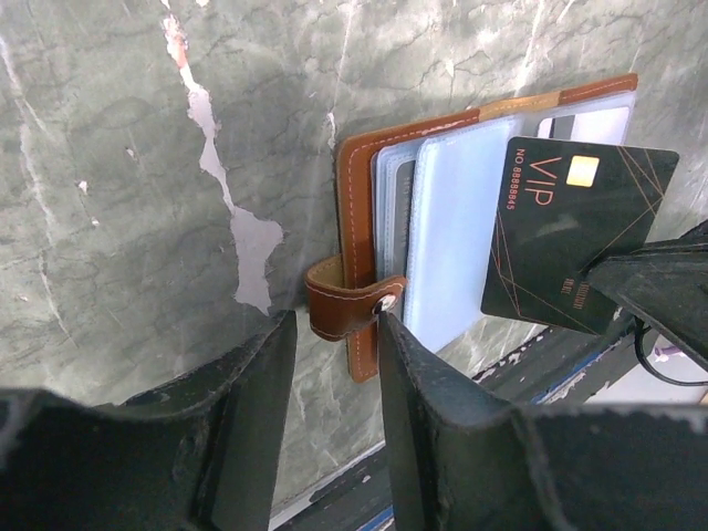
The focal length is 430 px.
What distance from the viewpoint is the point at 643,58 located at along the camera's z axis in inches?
7.88

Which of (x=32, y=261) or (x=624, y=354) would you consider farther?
(x=624, y=354)

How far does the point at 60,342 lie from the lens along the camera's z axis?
11.4 centimetres

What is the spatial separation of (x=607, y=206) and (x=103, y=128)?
16.2 centimetres

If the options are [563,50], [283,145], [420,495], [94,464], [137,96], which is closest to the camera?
[94,464]

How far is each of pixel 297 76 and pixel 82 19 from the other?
0.05 meters

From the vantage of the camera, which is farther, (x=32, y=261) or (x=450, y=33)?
(x=450, y=33)

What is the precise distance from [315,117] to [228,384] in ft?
0.26

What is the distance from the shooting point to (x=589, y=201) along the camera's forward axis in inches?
6.27

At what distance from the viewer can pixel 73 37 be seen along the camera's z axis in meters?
0.09

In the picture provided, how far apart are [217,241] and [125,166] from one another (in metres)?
0.03

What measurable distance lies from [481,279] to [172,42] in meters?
0.14

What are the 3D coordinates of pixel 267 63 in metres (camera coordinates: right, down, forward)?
(-0.022, -0.053, 0.112)

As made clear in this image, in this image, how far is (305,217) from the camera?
139 mm

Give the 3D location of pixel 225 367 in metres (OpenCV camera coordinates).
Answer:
(-0.028, 0.022, 0.094)

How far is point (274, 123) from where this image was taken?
4.74 inches

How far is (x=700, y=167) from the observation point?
0.940 ft

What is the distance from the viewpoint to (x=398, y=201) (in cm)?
13.8

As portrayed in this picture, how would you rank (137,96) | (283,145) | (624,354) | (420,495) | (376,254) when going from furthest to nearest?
(624,354), (376,254), (283,145), (137,96), (420,495)

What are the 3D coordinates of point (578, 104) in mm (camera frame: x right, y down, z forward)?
(89, -65, 169)

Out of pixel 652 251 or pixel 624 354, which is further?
pixel 624 354

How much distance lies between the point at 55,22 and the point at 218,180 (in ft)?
0.15

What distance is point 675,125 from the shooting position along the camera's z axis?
24.4 centimetres
